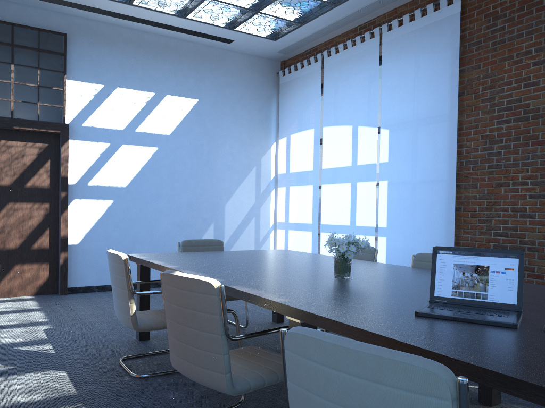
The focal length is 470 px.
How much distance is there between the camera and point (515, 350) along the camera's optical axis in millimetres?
1511

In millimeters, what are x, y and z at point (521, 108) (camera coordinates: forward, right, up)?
(4801, 2538, 1170)

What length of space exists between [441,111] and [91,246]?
5.15m

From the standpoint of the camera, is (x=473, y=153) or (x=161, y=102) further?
(x=161, y=102)

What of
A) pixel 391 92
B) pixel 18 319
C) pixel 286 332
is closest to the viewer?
pixel 286 332

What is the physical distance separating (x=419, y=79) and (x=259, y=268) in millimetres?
3628

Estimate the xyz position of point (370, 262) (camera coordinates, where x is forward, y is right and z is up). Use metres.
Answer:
(4.15, 0.86, -0.35)

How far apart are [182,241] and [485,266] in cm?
355

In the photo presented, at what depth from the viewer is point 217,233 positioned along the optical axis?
317 inches

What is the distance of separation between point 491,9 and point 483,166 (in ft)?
5.54

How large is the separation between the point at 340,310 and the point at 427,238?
395 centimetres

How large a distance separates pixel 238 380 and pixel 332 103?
5658 mm

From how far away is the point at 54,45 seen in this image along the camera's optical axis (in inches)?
259

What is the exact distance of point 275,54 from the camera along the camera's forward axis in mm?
8264

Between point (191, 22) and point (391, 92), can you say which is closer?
point (391, 92)

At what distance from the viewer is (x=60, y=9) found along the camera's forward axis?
6.53m

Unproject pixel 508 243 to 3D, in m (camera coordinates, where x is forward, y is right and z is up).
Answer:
(4.92, 2.46, -0.22)

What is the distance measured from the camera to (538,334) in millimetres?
1722

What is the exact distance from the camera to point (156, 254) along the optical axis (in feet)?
14.8

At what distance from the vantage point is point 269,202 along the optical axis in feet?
28.2

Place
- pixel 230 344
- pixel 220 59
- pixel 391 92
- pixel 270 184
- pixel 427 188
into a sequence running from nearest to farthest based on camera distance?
pixel 230 344, pixel 427 188, pixel 391 92, pixel 220 59, pixel 270 184

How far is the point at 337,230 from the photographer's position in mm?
7126

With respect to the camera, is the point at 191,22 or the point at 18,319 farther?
the point at 191,22
